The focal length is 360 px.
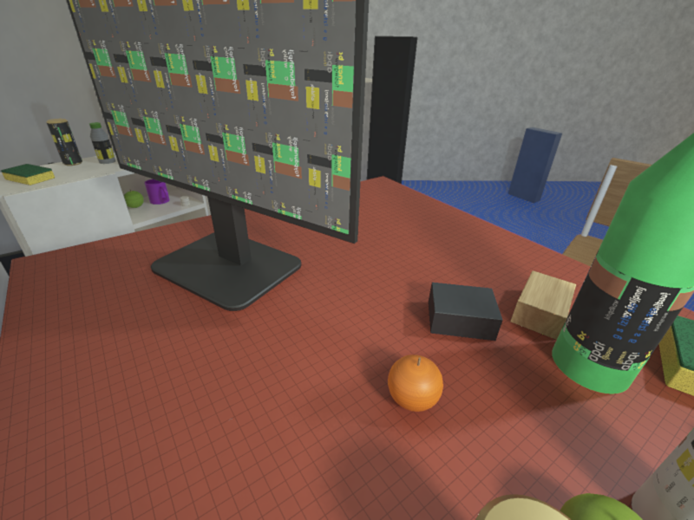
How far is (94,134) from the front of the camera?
3.634ft

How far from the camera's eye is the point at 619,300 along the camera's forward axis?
1.200 ft

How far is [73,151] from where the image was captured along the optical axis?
1115mm

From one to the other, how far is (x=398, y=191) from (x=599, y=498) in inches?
30.73

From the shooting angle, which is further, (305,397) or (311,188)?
(311,188)

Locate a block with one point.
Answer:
(544, 304)

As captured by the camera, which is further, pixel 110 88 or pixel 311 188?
pixel 110 88

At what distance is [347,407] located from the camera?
15.54 inches

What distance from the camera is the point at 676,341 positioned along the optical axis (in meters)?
0.443

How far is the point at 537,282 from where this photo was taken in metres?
0.542

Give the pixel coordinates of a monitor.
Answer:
[235,120]

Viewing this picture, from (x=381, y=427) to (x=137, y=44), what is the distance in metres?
0.588

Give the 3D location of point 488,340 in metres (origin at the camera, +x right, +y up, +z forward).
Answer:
(0.195, -0.111, 0.490)

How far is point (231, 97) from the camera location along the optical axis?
444mm

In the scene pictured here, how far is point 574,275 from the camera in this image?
0.634 meters

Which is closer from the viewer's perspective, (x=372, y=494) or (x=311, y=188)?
(x=372, y=494)

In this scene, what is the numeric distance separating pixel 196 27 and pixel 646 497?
0.657 metres

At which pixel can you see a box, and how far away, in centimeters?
(463, 311), 48.0 centimeters

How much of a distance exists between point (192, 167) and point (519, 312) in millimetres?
533

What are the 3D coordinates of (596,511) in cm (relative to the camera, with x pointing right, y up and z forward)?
(18.3, -18.5, 26.1)
